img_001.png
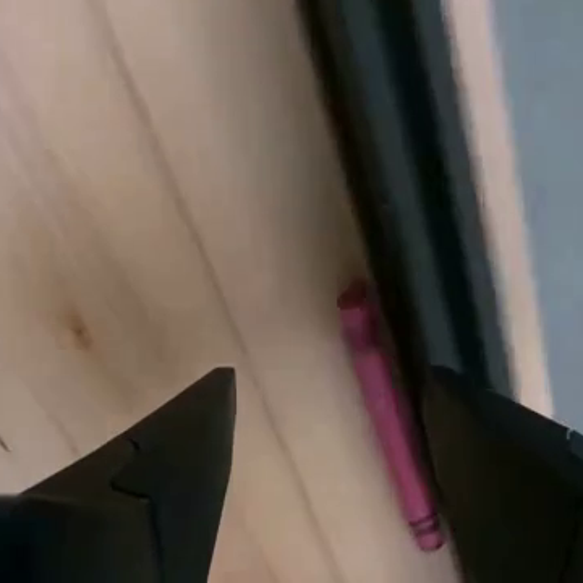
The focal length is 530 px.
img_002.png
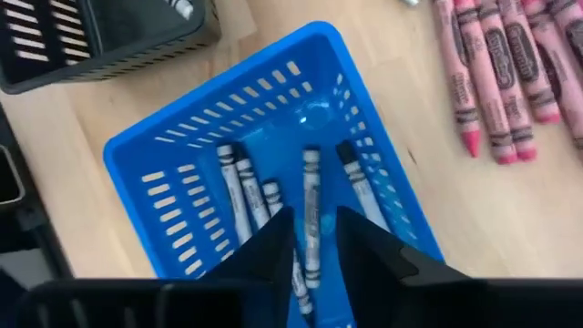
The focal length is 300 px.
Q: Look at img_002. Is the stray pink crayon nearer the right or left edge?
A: Right
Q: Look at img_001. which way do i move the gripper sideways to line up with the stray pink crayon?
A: Right
